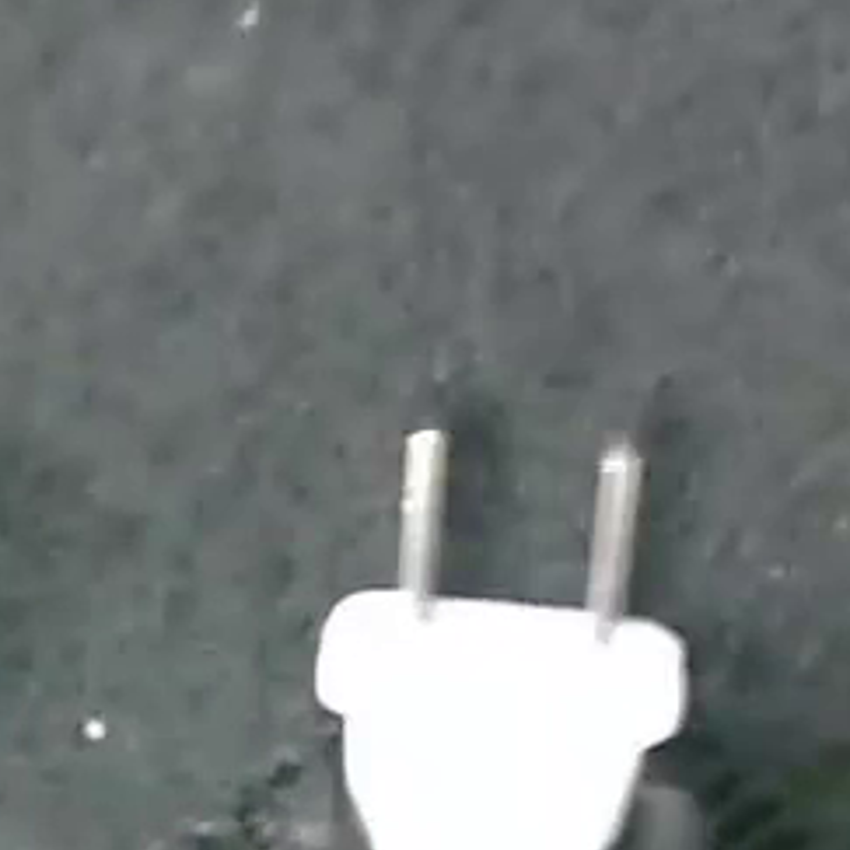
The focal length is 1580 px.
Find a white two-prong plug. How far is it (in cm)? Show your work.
Position in the image: (505, 722)
Opposite edges: (344, 767), (641, 767)
Apparent span = 641 - 344 = 297 px
Actual span ≈ 2.1 cm
Depth = focal length * actual span / apparent span = 1580 * 2.1 / 297 = 11.2 cm
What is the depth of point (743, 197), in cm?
10.1
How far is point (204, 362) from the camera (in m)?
0.106
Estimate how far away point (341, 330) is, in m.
0.105
